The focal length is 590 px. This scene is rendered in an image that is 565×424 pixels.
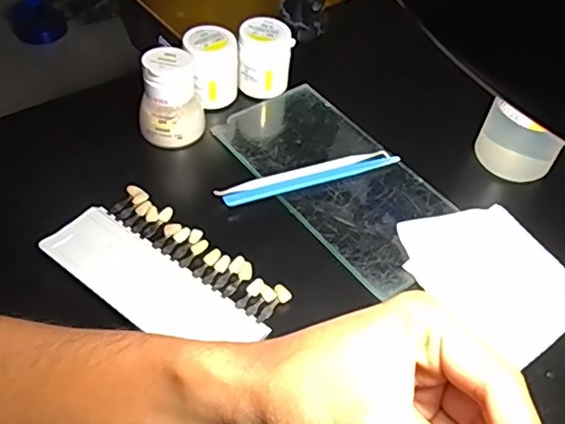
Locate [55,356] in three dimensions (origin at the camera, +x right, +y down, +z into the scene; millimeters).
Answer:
(-96, 61, 246)

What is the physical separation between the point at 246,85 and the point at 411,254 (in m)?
0.20

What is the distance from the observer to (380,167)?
44.8cm

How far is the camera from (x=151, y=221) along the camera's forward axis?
40.0cm

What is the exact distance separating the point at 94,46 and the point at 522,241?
0.74 metres

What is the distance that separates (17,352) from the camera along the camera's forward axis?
25.0 centimetres

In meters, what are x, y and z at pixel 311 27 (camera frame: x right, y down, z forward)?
(0.028, -0.178, 0.566)

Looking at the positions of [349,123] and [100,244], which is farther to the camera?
[349,123]

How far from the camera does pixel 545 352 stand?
0.36 m

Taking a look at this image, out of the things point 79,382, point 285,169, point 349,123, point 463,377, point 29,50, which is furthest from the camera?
point 29,50

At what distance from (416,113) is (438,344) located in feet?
1.36

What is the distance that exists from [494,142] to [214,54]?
0.23m

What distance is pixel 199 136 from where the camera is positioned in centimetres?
45.5

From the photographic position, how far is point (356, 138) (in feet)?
1.54

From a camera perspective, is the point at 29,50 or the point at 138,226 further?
the point at 29,50

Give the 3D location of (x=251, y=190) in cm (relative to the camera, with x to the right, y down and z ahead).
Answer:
(-2.2, -1.6, 41.9)

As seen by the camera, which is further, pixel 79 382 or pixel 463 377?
pixel 79 382

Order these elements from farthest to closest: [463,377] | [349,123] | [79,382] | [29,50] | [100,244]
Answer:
[29,50] > [349,123] > [100,244] > [79,382] > [463,377]

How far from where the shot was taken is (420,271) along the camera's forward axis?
0.39 metres

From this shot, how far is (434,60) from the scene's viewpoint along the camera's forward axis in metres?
0.58

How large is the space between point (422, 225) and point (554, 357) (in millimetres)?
116

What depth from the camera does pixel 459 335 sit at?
0.23 metres

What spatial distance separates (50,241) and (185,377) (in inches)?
7.55
